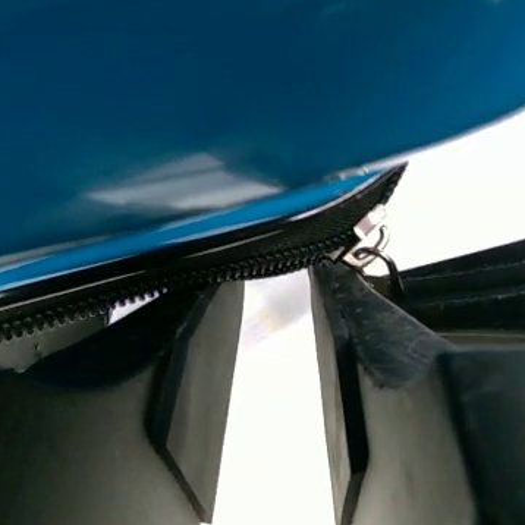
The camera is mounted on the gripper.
[request] whats the distance to the black zipper track at pixel (283, 250) from the gripper fingers
In centimetres, please.
[reply] 3.9 centimeters
